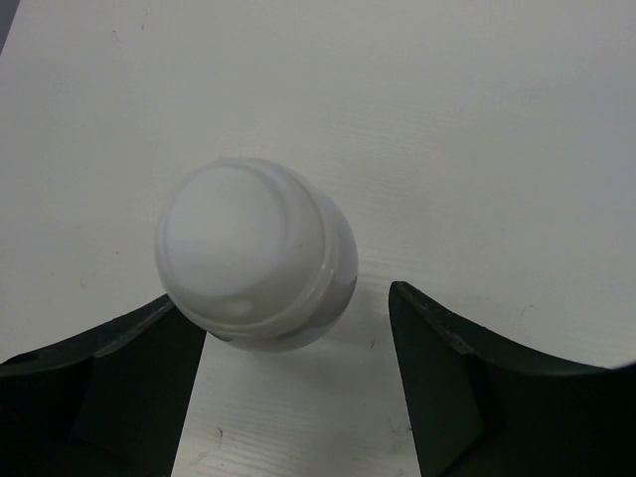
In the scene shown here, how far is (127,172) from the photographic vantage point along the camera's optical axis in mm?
225

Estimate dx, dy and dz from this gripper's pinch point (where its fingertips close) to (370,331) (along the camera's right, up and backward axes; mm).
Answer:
(34, -28, -51)

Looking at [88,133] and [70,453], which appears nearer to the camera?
[70,453]

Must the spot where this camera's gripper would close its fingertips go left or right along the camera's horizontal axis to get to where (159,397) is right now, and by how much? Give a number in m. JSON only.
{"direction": "left", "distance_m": 0.037}

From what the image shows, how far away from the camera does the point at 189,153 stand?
22.6 cm

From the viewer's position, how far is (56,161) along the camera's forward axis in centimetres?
23.0

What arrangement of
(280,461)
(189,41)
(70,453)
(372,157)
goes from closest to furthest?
(70,453)
(280,461)
(372,157)
(189,41)

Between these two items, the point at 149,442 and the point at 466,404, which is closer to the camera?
the point at 466,404

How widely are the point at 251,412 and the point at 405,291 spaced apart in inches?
4.48

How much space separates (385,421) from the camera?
19.2cm

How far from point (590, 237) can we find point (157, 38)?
27.9cm

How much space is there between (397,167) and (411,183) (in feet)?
0.039

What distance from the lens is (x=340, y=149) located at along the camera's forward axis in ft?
0.725

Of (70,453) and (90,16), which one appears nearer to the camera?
(70,453)

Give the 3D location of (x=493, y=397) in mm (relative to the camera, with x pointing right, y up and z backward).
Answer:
(30, -26, -65)

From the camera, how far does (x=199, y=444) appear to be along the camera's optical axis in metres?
0.194

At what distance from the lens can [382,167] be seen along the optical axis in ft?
0.713

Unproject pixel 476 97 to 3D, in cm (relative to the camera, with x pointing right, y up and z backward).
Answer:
(9.4, 8.5, -22.2)

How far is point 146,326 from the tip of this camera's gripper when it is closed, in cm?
6.4

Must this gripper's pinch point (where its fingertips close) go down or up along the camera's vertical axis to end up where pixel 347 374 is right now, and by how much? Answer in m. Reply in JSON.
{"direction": "down", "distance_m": 0.049}

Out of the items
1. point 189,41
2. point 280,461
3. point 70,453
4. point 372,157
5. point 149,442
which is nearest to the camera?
point 70,453

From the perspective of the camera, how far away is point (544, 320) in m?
0.197

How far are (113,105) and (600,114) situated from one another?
285 mm

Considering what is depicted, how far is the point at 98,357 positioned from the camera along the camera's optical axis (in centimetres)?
7.6

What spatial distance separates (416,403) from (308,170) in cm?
14.2

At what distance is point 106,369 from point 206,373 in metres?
0.130

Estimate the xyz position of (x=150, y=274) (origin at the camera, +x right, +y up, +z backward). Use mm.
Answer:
(-90, -16, -213)
